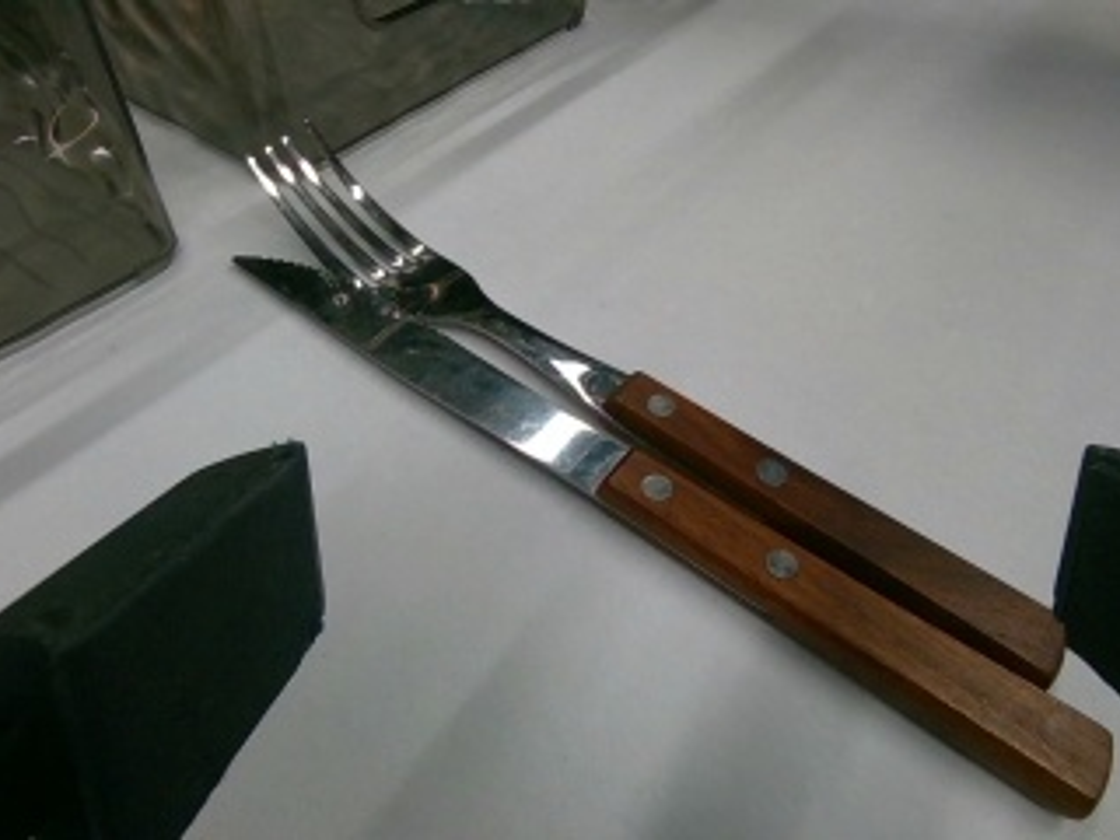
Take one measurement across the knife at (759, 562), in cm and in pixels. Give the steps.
True size ≈ 18.7 cm
Endpoints: (315, 273), (1104, 787)
Size in pixels = √((1104 − 315)² + (787 − 273)²) = 942 px
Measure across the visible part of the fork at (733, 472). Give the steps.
True size ≈ 21.7 cm
Endpoints: (250, 155), (1052, 681)
Size in pixels = √((1052 − 250)² + (681 − 155)²) = 959 px
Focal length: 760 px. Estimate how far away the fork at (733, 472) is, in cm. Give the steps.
Depth = focal length × true size ÷ size in pixels = 760 × 21.7 ÷ 959 = 17.2 cm
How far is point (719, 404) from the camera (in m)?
0.177
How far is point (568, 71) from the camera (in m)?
0.264
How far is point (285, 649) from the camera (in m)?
0.078
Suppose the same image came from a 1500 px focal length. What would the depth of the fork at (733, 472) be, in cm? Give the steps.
Depth = focal length × true size ÷ size in pixels = 1500 × 21.7 ÷ 959 = 33.9 cm
